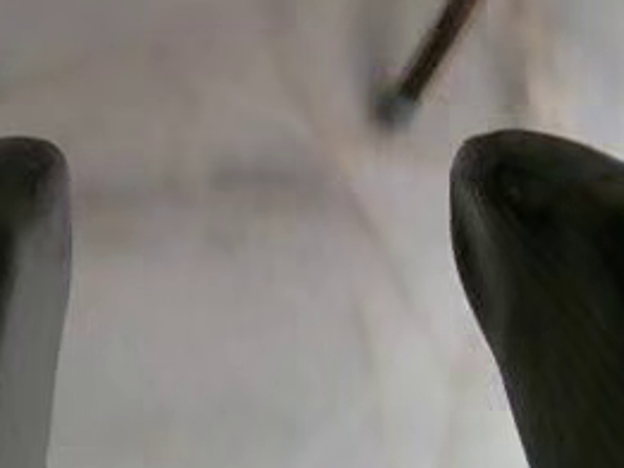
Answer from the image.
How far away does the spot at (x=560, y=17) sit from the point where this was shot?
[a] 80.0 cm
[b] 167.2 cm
[a] 80.0 cm
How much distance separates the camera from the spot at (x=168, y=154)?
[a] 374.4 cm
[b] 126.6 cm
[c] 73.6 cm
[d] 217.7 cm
[c] 73.6 cm
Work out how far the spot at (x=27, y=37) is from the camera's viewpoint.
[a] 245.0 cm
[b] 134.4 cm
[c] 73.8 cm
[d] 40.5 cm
[c] 73.8 cm
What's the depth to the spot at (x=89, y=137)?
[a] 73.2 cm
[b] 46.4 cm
[a] 73.2 cm
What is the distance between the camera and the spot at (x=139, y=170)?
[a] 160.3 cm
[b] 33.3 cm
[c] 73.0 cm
[c] 73.0 cm
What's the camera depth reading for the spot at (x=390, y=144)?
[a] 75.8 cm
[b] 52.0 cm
[a] 75.8 cm
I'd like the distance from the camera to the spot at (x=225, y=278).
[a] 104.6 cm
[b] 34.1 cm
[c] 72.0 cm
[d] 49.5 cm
[c] 72.0 cm
